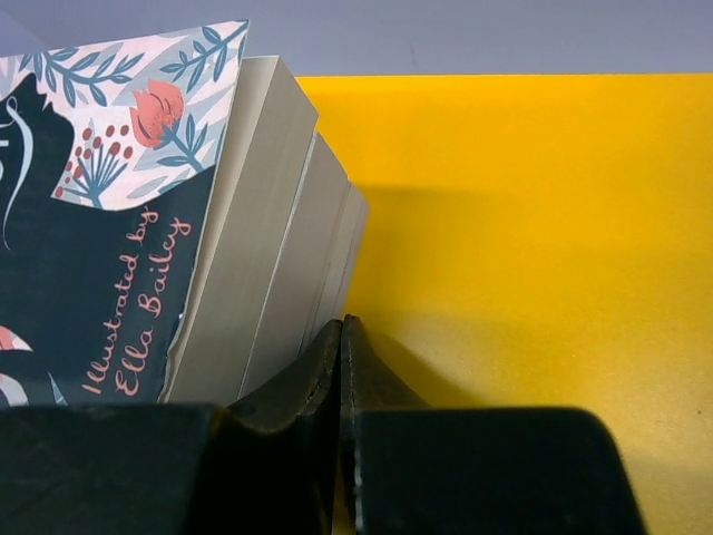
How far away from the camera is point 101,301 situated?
95 millimetres

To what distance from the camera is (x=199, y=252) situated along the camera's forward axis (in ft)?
0.30

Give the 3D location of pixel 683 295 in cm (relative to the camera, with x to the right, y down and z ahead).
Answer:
(8.8, 0.7, 11.8)

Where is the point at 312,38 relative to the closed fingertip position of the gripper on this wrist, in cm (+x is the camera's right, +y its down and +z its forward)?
(-4.1, -25.3, 29.1)

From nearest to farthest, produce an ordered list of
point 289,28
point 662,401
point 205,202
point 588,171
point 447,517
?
point 447,517, point 205,202, point 662,401, point 588,171, point 289,28

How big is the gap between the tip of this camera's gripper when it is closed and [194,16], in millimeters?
465

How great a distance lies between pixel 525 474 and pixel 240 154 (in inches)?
3.35

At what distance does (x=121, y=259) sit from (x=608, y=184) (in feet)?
0.44

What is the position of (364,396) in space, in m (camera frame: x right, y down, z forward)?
(0.001, 0.023, 0.081)

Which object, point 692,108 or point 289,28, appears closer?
point 692,108

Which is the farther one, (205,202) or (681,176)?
(681,176)

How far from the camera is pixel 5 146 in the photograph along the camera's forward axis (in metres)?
0.12

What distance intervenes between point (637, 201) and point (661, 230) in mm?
11

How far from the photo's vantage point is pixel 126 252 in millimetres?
95

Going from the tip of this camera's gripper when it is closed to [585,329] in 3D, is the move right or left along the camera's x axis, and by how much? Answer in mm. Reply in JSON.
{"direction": "right", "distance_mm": 70}

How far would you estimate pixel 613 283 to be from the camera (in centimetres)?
12.4

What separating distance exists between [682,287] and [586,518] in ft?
0.38

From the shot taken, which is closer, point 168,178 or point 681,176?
point 168,178

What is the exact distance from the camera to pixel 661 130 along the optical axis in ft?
0.42

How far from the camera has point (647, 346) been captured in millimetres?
118

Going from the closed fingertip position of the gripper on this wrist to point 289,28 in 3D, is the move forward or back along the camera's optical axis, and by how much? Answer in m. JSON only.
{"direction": "forward", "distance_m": 0.289}

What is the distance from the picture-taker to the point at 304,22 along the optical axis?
16.68 inches

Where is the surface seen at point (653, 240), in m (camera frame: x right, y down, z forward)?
(0.084, -0.009, 0.123)

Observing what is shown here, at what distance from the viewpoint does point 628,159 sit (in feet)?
0.43

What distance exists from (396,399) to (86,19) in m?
0.65

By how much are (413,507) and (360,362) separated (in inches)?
2.79

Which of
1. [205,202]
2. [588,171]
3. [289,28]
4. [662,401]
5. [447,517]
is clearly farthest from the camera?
[289,28]
